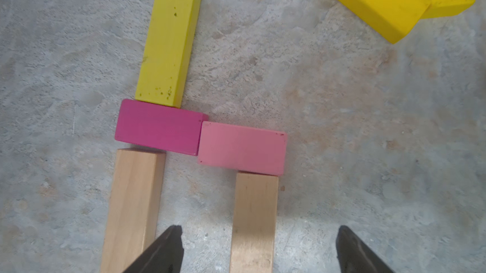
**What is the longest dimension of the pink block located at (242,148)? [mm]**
61

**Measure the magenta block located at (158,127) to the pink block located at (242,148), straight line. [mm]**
62

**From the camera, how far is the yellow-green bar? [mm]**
141

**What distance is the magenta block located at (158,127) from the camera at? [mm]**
138

